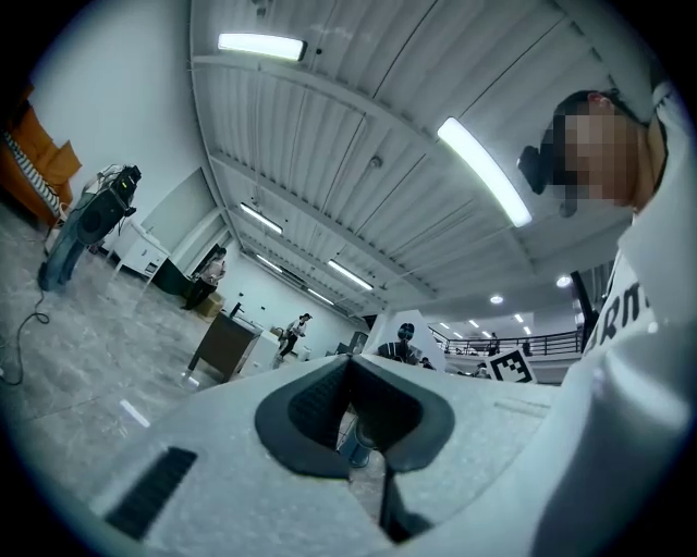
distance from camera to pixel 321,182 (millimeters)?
2283 millimeters, roughly.

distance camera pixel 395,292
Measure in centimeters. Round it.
407 centimeters or so.

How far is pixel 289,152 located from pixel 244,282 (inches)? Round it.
About 180 inches.

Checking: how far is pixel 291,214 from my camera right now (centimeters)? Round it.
Pixel 291,214 sits about 333 centimeters away.

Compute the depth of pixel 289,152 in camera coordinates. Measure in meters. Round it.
Maybe 2.03 meters.

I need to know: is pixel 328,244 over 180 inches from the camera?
no

